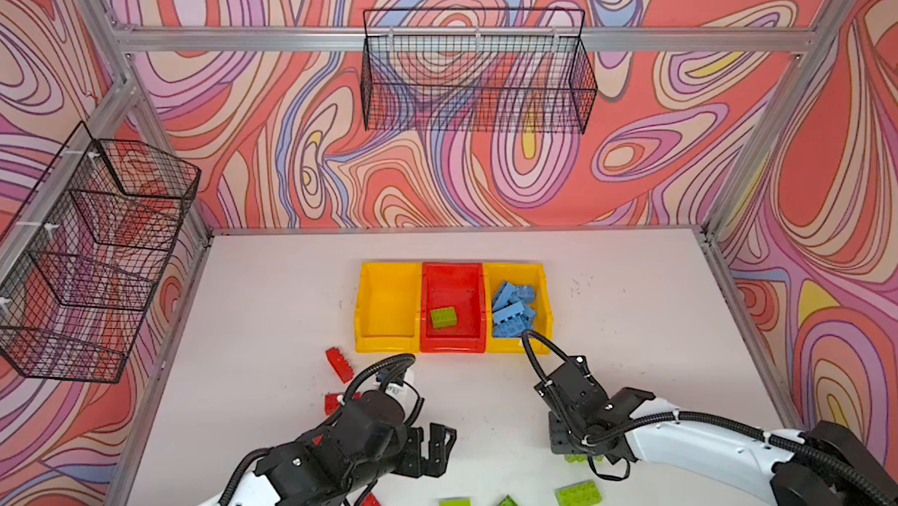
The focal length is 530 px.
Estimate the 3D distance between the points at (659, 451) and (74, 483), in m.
0.848
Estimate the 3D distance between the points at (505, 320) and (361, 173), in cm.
45.4
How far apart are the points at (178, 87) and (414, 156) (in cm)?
47.3
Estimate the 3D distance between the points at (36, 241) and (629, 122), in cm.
102.8
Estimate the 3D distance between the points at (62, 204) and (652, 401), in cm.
82.8
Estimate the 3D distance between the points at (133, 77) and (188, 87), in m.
0.090
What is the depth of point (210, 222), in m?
1.263
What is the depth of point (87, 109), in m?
0.874
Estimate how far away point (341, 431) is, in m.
0.591
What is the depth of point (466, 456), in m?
0.903
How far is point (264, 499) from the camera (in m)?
0.529
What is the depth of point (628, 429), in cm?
61.4
